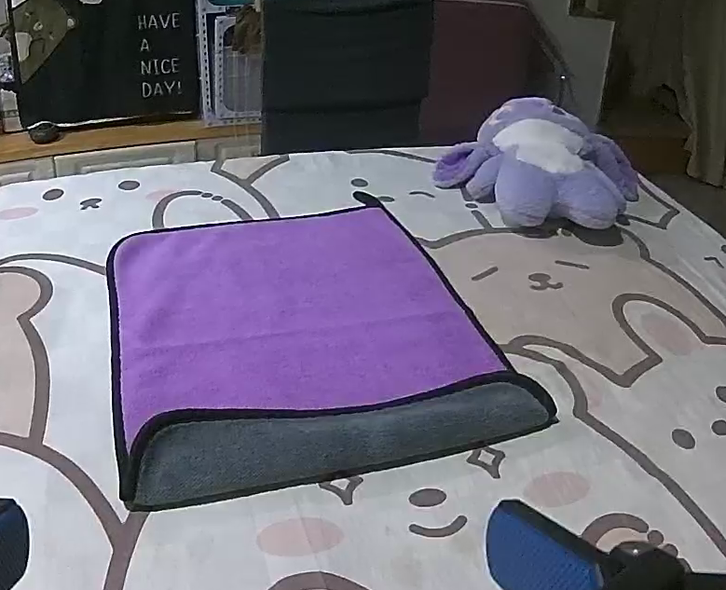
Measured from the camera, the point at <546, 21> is 2436 mm away.
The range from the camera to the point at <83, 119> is 2199 mm.
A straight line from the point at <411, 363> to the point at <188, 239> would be 262 mm long.
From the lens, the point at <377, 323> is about 569 mm away.
